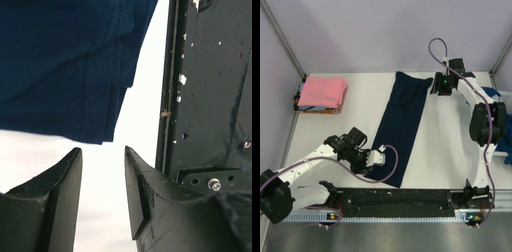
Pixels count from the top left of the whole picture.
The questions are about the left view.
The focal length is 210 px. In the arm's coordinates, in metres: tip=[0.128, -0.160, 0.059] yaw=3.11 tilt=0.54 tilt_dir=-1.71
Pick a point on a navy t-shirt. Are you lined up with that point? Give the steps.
Navy t-shirt: at (35, 63)
Spot straight below the gripper: (99, 130)
Offset right in the picture ≈ -0.053 m
Offset up in the picture ≈ 0.062 m
Picture right, in the arm's axes = (cos(yaw), sin(yaw)) = (cos(3.11), sin(3.11)) = (-1.000, 0.032)
Picture up, in the arm's axes = (-sin(yaw), cos(yaw)) = (-0.032, -1.000)
Move = offset right × picture right + offset up × picture up = -0.053 × (-1.000, 0.032) + 0.062 × (-0.032, -1.000) = (0.051, -0.064) m
Goal = tip + move = (0.128, -0.160) + (0.051, -0.064) = (0.179, -0.224) m
Length of the move = √(0.051² + (-0.064)²) = 0.082 m
Lined up (within 0.02 m)? 0.082 ≥ 0.02, so no
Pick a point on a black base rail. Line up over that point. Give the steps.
Black base rail: at (214, 79)
Spot straight below the gripper: (99, 130)
Offset right in the picture ≈ 0.107 m
Offset up in the picture ≈ 0.046 m
Picture right, in the arm's axes = (cos(yaw), sin(yaw)) = (cos(3.11), sin(3.11)) = (-1.000, 0.032)
Picture up, in the arm's axes = (-sin(yaw), cos(yaw)) = (-0.032, -1.000)
Move = offset right × picture right + offset up × picture up = 0.107 × (-1.000, 0.032) + 0.046 × (-0.032, -1.000) = (-0.108, -0.043) m
Goal = tip + move = (0.128, -0.160) + (-0.108, -0.043) = (0.020, -0.203) m
Length of the move = √((-0.108)² + (-0.043)²) = 0.116 m
Lined up to begin with (within 0.02 m)? 0.116 ≥ 0.02, so no
